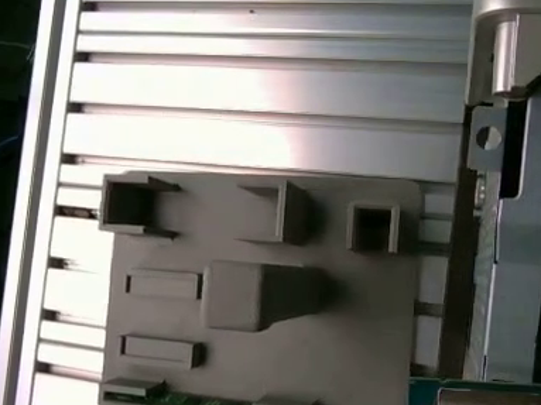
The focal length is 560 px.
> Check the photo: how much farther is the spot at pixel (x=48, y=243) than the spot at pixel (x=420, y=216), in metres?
0.063 m
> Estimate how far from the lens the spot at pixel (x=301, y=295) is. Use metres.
0.286 m
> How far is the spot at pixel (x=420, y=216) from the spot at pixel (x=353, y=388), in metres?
0.107 m
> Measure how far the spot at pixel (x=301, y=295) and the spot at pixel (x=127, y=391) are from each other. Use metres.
0.129 m
